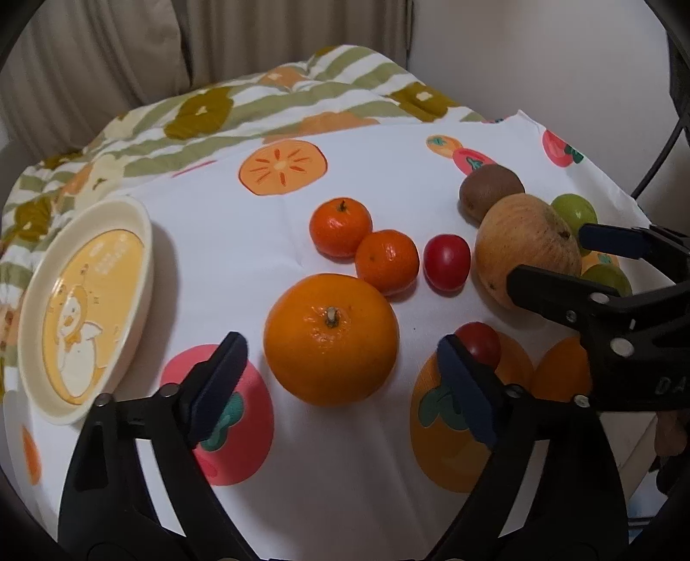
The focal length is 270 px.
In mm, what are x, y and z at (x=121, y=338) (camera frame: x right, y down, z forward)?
(-119, 40, 101)

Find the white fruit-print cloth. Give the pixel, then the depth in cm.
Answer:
(388,173), 22.1 cm

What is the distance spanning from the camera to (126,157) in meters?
0.560

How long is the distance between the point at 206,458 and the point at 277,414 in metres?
0.053

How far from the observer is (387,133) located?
0.854ft

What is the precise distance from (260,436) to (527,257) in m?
0.162

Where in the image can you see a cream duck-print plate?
(142,242)

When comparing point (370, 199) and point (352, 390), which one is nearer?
point (352, 390)

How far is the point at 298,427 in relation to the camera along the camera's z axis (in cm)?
11.6

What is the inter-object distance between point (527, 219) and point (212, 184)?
24.5cm

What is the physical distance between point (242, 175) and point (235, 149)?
1.315 feet

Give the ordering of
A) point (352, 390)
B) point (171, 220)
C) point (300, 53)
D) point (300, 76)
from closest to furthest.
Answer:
point (352, 390) → point (171, 220) → point (300, 76) → point (300, 53)

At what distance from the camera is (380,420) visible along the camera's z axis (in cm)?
11.8

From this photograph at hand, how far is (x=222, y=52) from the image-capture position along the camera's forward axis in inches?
30.77

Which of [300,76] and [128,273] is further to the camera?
[300,76]

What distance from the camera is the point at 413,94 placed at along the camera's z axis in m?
0.682

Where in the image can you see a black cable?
(657, 166)

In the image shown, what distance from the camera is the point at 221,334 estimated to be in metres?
0.143

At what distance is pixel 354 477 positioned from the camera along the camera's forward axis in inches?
3.96

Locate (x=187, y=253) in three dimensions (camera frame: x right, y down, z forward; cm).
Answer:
(-11.7, -0.8, 17.5)

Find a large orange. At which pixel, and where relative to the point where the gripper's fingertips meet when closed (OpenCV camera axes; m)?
[331, 339], offset (-0.004, -0.007, -0.037)
